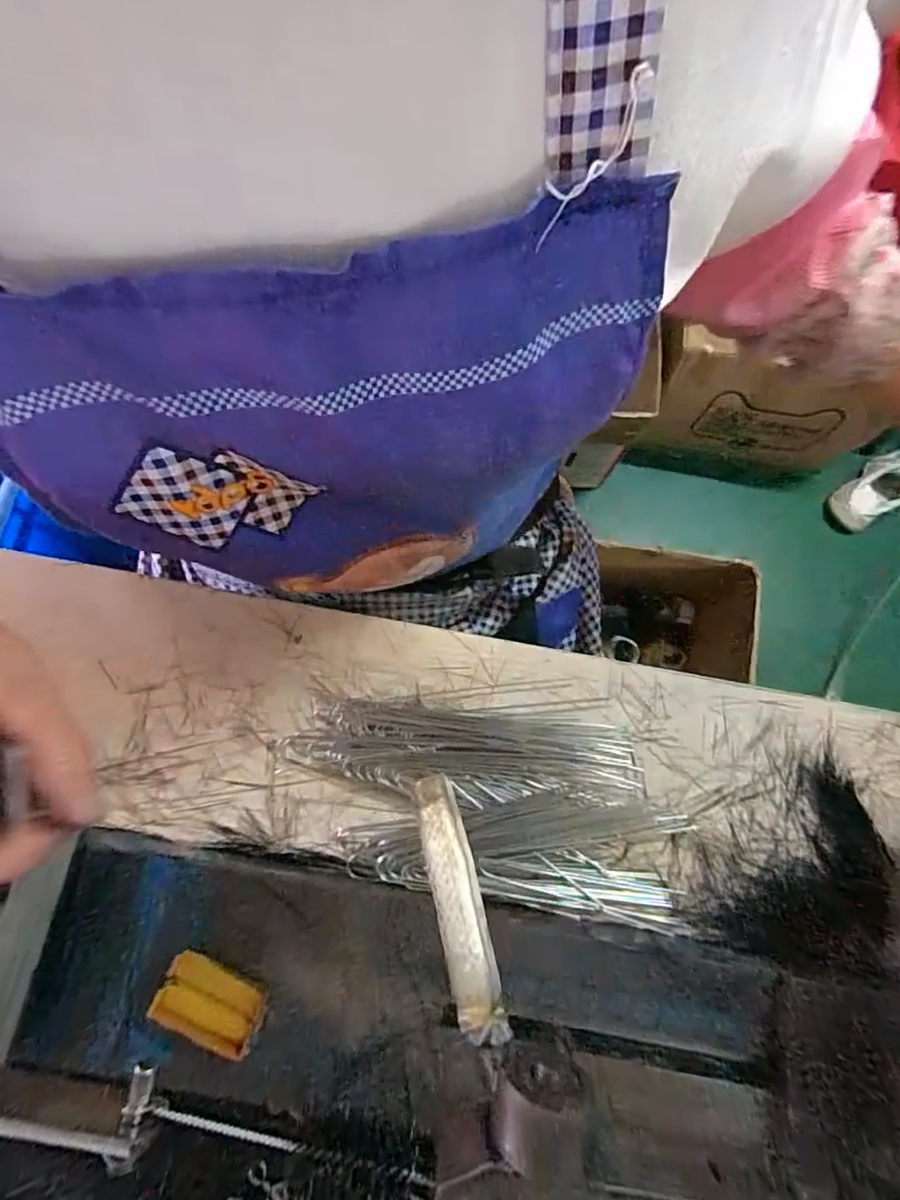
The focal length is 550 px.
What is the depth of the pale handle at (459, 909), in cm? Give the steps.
Endpoints: (432, 775), (486, 1037)
True span ≈ 10.6 cm
Apparent span = √((486 - 432)² + (1037 - 775)²) = 268 px
Distance from the camera = focal length × true span / apparent span = 550 × 10.6 / 268 = 21.8 cm
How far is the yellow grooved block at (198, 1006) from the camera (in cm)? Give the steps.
Endpoints: (163, 979), (259, 1030)
True span ≈ 5.4 cm
Apparent span = √((259 - 163)² + (1030 - 979)²) = 109 px
Distance from the camera = focal length × true span / apparent span = 550 × 5.4 / 109 = 27.2 cm
